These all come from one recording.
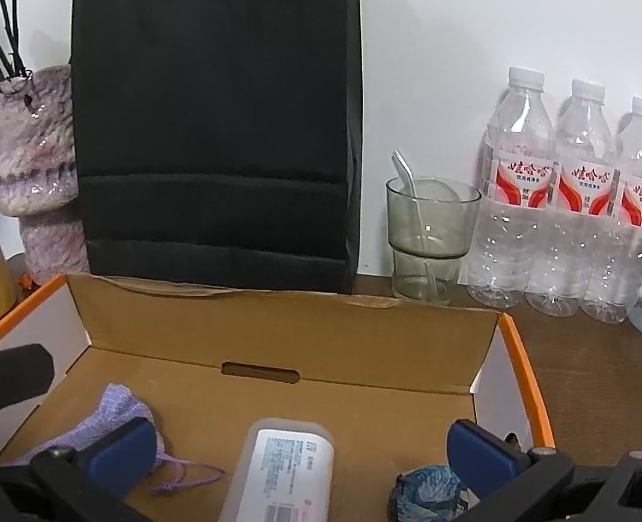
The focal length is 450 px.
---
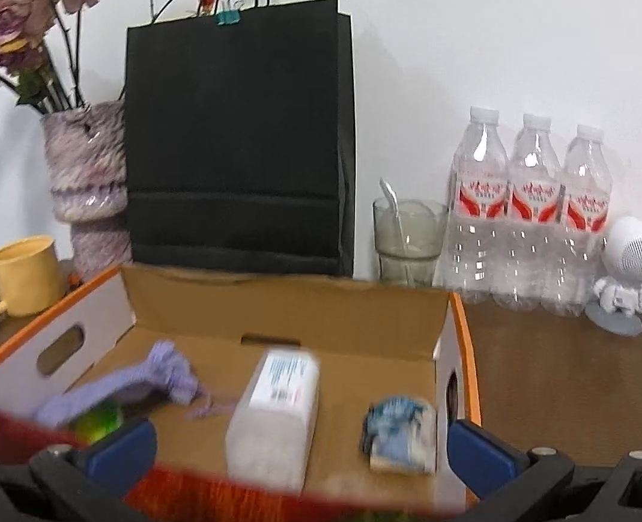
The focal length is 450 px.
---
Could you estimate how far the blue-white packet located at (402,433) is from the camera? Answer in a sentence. From where the picture was taken, the blue-white packet located at (402,433) is about 27.1 cm away.
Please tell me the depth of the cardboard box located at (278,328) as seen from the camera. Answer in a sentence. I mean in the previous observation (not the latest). The depth of the cardboard box located at (278,328) is 30.1 cm.
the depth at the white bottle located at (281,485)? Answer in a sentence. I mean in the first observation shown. The white bottle located at (281,485) has a depth from the camera of 15.7 cm.
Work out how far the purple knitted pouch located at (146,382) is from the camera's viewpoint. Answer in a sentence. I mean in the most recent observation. In camera coordinates, the purple knitted pouch located at (146,382) has a depth of 31.0 cm.
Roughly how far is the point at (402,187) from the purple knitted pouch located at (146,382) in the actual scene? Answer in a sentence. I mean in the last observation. The 3D distance between the point at (402,187) and the purple knitted pouch located at (146,382) comes to 37.4 cm.
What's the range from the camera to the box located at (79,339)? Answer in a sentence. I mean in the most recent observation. The range from the camera to the box located at (79,339) is 36.2 cm.
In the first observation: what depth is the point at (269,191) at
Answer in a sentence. The photo places the point at (269,191) at a depth of 34.5 cm.
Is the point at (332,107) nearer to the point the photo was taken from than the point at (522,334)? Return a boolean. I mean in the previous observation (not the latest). true
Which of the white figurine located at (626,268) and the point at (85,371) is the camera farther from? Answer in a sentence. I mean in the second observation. Given the white figurine located at (626,268) and the point at (85,371), the farther one from the lens is the white figurine located at (626,268).
